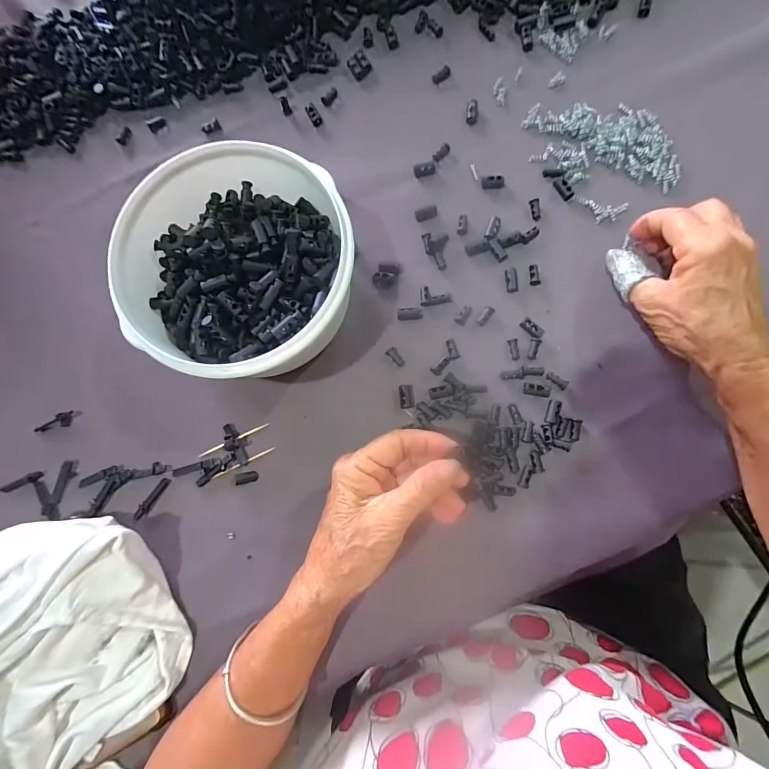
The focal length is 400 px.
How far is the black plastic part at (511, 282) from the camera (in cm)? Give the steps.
Edge pixels: (510, 268), (512, 293)
Real size ≈ 2.0 cm
Size in pixels = √((512 - 510)² + (293 - 268)²) = 25 px
Distance from the camera = focal length · real size / size in pixels = 400 · 2.0 / 25 = 32.0 cm
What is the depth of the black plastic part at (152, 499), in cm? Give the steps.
Edge pixels: (170, 478), (134, 520)
Real size ≈ 4.3 cm
Size in pixels = √((170 - 134)² + (520 - 478)²) = 55 px
Distance from the camera = focal length · real size / size in pixels = 400 · 4.3 / 55 = 31.3 cm
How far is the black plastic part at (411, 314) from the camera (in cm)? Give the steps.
Edge pixels: (397, 314), (422, 313)
Real size ≈ 2.1 cm
Size in pixels = √((422 - 397)² + (314 - 313)²) = 25 px
Distance from the camera = focal length · real size / size in pixels = 400 · 2.1 / 25 = 33.6 cm
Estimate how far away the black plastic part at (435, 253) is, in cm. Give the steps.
Edge pixels: (442, 234), (442, 270)
Real size ≈ 3.0 cm
Size in pixels = 270 - 234 = 36 px
Distance from the camera = focal length · real size / size in pixels = 400 · 3.0 / 36 = 33.3 cm
